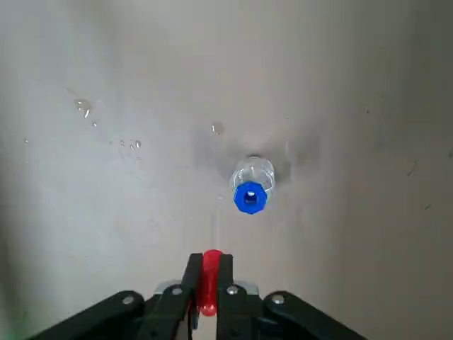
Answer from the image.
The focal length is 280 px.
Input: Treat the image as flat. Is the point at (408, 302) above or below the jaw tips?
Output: Below.
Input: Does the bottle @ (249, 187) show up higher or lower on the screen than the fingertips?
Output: Higher.
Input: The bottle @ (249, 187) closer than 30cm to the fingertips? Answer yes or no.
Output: Yes.
